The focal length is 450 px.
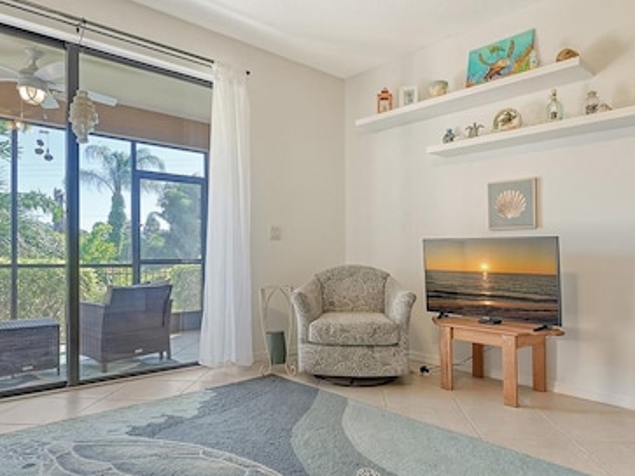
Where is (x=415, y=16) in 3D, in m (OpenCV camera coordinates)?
(0.73, -1.63, 3.42)

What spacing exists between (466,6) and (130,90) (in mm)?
2560

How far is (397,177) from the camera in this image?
4134 mm

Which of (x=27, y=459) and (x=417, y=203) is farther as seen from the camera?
(x=417, y=203)

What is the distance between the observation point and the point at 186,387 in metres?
3.11

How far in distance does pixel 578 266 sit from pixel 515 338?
29.0 inches

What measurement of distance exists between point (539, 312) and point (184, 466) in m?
2.29

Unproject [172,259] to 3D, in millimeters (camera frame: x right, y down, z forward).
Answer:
(-1176, 185, 3649)

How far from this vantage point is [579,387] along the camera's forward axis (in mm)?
2940

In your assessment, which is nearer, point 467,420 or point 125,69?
point 467,420

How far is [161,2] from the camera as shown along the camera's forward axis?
3301 mm

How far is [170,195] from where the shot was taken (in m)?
3.66

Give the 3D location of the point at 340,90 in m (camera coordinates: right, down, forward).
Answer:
(0.23, -1.48, 4.61)

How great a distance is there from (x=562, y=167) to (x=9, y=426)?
3.72 m

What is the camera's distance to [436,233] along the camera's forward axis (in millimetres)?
3825

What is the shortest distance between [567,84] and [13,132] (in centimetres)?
382

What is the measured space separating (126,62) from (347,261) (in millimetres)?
2554

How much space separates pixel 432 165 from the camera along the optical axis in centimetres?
387

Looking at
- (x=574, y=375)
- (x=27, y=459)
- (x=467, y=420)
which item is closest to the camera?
(x=27, y=459)

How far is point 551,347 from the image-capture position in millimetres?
3115

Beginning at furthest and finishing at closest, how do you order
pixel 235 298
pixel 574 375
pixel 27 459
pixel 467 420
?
1. pixel 235 298
2. pixel 574 375
3. pixel 467 420
4. pixel 27 459

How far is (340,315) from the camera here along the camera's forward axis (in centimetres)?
345
